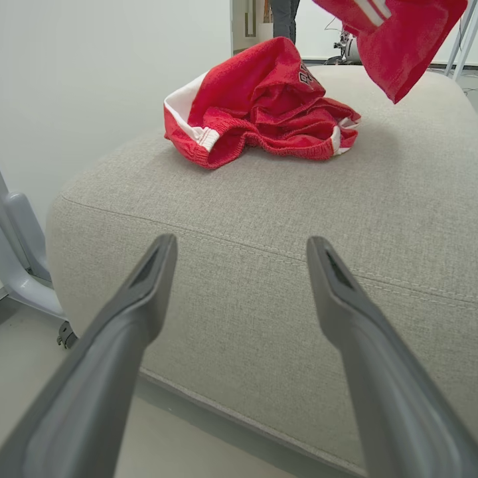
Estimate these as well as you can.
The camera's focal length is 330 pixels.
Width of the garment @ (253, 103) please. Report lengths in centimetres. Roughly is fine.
Best guess: 11 centimetres.
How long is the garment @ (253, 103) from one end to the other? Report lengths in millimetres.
I'd put the garment @ (253, 103) at 179 millimetres.
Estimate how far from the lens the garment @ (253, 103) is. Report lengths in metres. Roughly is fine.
The depth is 0.38 metres.
